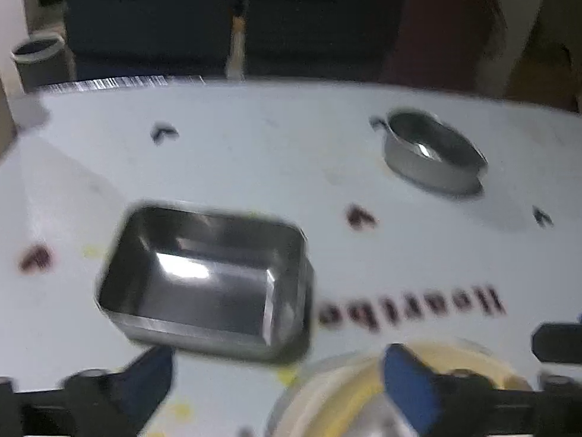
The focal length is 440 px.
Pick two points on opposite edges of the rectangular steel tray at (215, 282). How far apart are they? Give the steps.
Physical size ≈ 13.5 cm
Edges: (107, 268), (306, 294)
Apparent size = sqrt((306 - 107)^2 + (294 - 268)^2) = 201 px
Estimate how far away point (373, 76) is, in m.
1.036
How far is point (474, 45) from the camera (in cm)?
184.6
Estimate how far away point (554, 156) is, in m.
0.539
